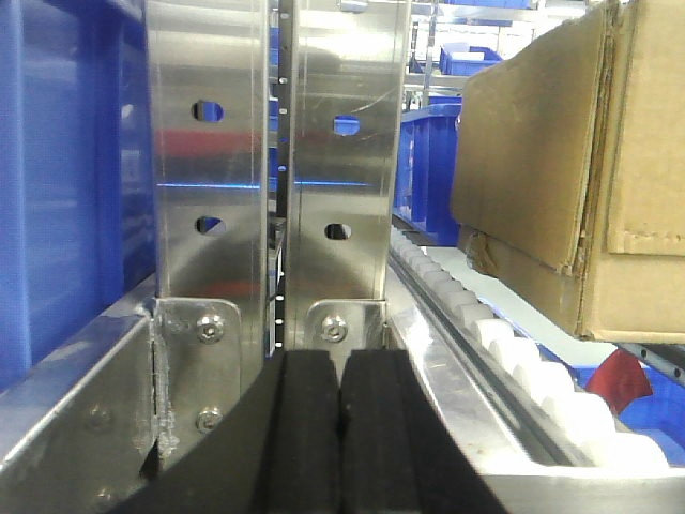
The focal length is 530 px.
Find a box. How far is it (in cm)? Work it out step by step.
Position in the image: (569, 206)
Endpoints: (568, 23), (568, 331)
Span in the image = 331 - 23 = 308 px
Actual span ≈ 18.8 cm
Depth = focal length × actual span / span in the image = 530 × 18.8 / 308 = 32.4 cm
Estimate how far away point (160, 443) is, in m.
0.264
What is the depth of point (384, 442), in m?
0.076
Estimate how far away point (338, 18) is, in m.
0.222
